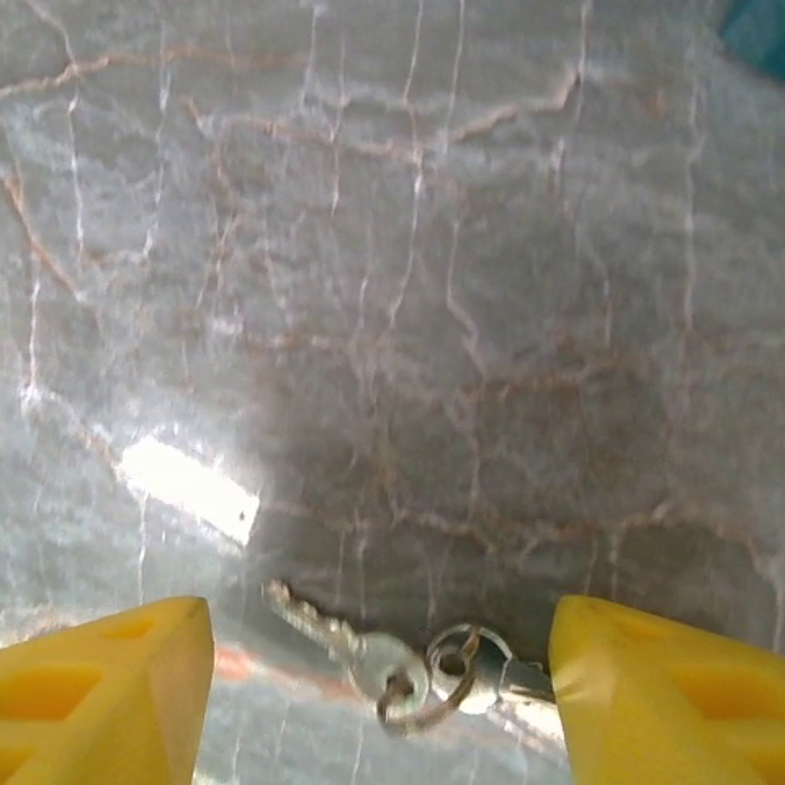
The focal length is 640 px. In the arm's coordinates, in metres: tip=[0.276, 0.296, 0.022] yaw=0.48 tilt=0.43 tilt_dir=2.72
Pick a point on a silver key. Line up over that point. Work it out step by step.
Silver key: at (376, 658)
Spot straight below the gripper: (394, 608)
Error right in the picture: about -0.004 m
Error up in the picture: about -0.009 m
Picture right, in the arm's axes = (cos(yaw), sin(yaw)) = (cos(0.48), sin(0.48)) = (0.887, 0.462)
Picture up, in the arm's axes = (-sin(yaw), cos(yaw)) = (-0.462, 0.887)
Move = error right * picture right + error up * picture up = -0.004 * (0.887, 0.462) + (-0.009) * (-0.462, 0.887) = (0.001, -0.010) m
Target = tip + move = (0.276, 0.296) + (0.001, -0.010) = (0.277, 0.286) m
Length of the move = sqrt(0.001^2 + (-0.010)^2) = 0.010 m
Already lined up (within 0.02 m)? 0.010 < 0.02, so yes
